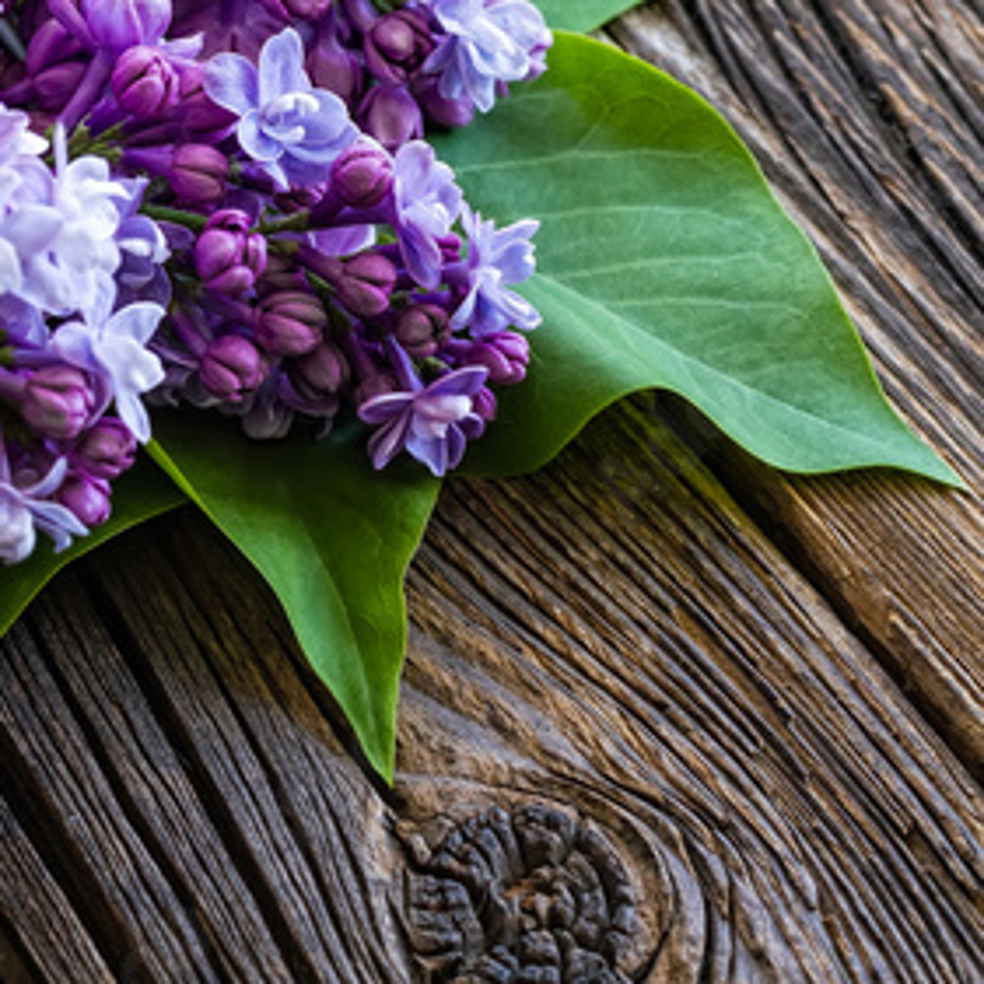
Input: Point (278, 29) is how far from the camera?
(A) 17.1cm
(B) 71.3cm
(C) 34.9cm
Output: C
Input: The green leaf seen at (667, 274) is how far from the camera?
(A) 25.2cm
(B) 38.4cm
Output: B
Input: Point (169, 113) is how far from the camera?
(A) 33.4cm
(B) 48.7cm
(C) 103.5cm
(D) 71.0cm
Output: A
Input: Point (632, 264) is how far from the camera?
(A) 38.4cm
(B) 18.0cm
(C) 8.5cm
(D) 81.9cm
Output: A
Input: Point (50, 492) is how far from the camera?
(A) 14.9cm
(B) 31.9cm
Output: B
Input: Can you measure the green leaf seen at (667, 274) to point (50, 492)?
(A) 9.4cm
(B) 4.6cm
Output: A
